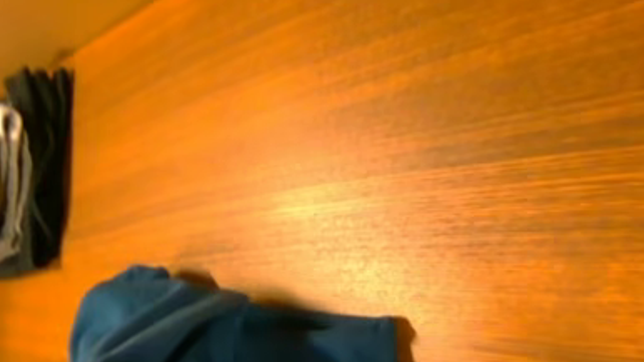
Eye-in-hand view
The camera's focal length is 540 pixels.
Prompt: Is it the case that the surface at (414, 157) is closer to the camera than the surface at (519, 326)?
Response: no

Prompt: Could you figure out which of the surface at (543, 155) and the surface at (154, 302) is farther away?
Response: the surface at (154, 302)

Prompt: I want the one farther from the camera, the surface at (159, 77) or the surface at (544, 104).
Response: the surface at (159, 77)

